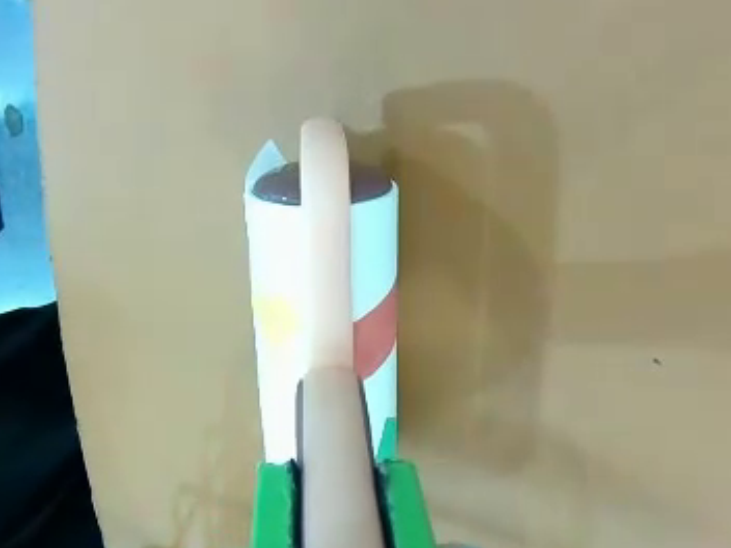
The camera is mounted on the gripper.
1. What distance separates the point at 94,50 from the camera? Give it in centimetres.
About 29.5cm.
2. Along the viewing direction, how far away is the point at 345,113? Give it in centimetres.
About 23.3cm.
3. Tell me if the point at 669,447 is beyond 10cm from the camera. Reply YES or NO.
YES.
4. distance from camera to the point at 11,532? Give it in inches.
About 25.3in.
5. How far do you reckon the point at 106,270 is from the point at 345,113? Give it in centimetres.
About 16.1cm.
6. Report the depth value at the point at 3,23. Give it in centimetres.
About 102.6cm.
